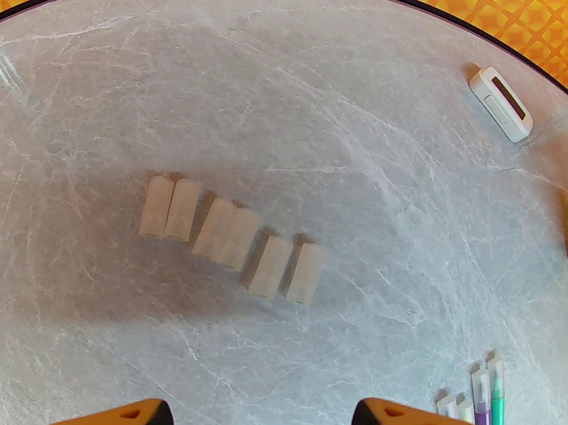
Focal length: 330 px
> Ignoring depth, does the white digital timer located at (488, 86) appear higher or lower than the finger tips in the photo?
higher
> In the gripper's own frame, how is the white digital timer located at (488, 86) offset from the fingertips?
right: 26.4 centimetres, up: 12.7 centimetres, forward: 22.2 centimetres
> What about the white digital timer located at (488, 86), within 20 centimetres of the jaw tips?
no
